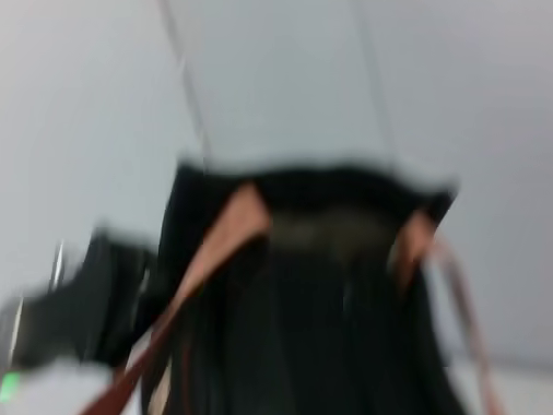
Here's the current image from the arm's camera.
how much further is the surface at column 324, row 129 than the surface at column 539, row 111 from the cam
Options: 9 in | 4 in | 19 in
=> 9 in
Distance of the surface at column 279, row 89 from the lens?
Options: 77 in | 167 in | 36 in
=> 36 in
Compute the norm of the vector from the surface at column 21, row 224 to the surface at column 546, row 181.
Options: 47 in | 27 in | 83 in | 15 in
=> 27 in
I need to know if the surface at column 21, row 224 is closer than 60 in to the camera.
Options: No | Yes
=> Yes
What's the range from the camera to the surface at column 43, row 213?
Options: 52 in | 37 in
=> 37 in
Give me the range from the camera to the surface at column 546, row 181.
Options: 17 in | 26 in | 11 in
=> 26 in
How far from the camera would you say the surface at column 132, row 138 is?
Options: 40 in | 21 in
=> 40 in
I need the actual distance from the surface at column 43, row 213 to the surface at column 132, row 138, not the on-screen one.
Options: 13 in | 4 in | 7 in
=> 7 in
